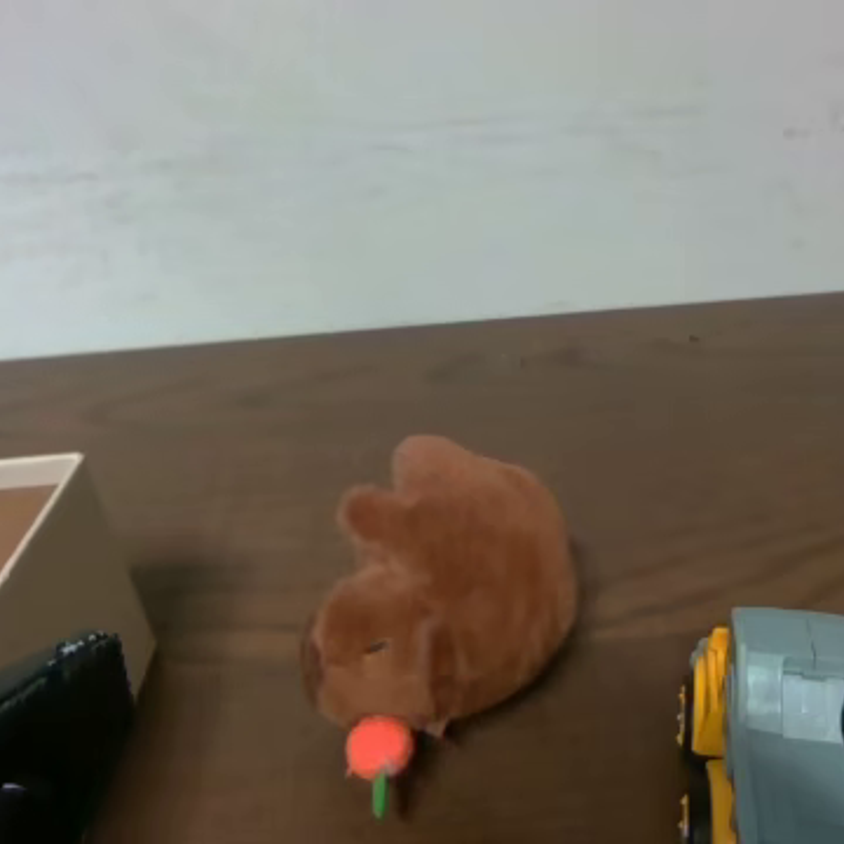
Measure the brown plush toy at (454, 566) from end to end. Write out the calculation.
True span ≈ 9.9 cm
Opposite edges: (413, 724), (484, 457)
Span in the image = √((484 - 413)² + (724 - 457)²) = 276 px
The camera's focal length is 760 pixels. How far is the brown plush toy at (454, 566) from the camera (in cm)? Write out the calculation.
Depth = focal length × true span / span in the image = 760 × 9.9 / 276 = 27.3 cm
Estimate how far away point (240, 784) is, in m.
0.28
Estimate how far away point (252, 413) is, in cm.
51.5
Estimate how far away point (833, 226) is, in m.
0.60
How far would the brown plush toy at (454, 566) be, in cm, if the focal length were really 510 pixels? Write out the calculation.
Depth = focal length × true span / span in the image = 510 × 9.9 / 276 = 18.3 cm
